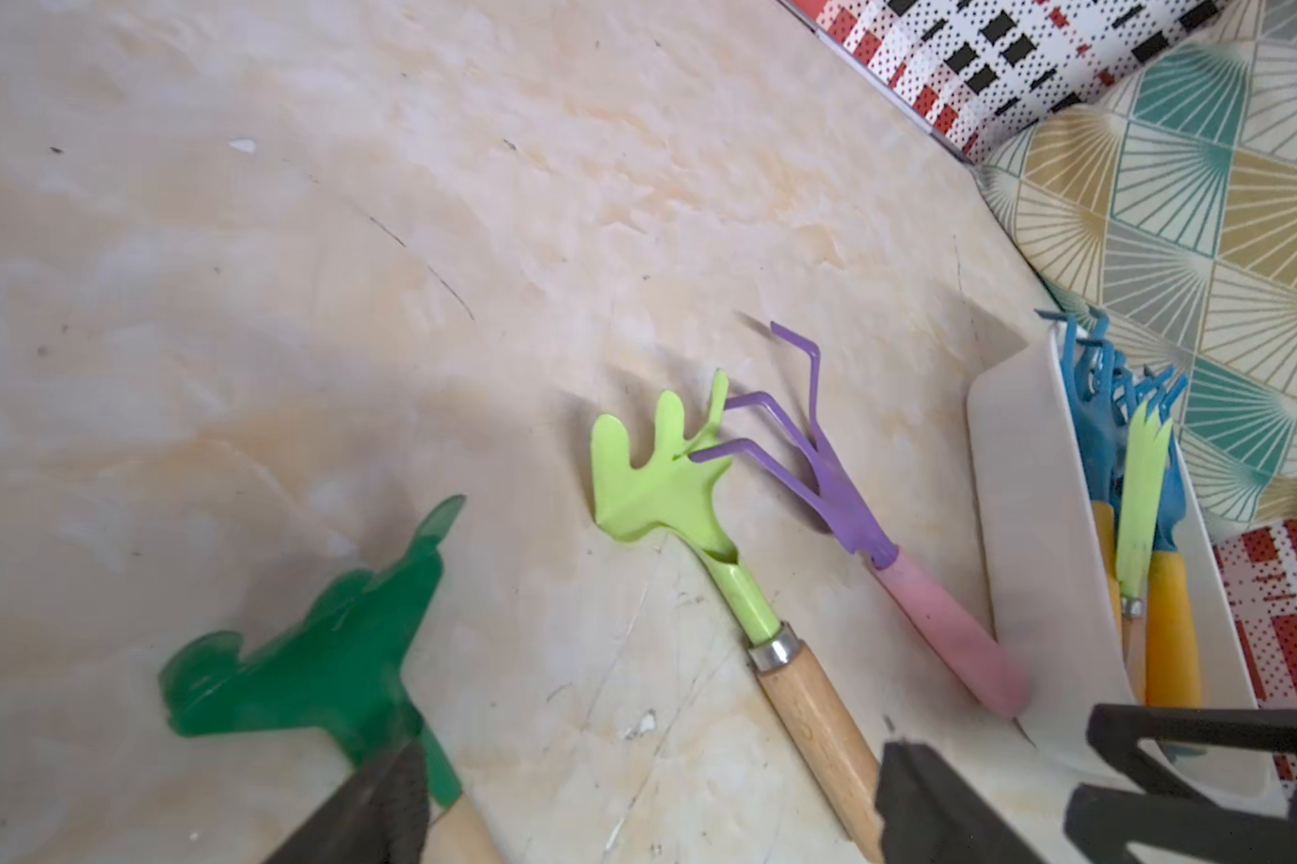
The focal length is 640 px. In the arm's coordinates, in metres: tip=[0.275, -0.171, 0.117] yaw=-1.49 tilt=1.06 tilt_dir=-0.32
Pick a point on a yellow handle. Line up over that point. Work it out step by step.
Yellow handle: pixel (1176, 688)
Where the gripper would land: (445, 771)
Error right in the image ≈ 0.382 m
Error up in the image ≈ 0.034 m
Image right, in the arm's axes = (cos(yaw), sin(yaw)) = (cos(-1.49), sin(-1.49)) = (0.081, -0.997)
Image up, in the arm's axes = (-sin(yaw), cos(yaw)) = (0.997, 0.081)
Move = error right · image right + error up · image up = 0.382 · (0.081, -0.997) + 0.034 · (0.997, 0.081) = (0.065, -0.378) m
New position = tip + move = (0.275, -0.171) + (0.065, -0.378) = (0.340, -0.549) m
Distance to move = √(0.065² + (-0.378)²) = 0.384 m
Lined up before moving (within 0.02 m)? 0.384 ≥ 0.02, so no
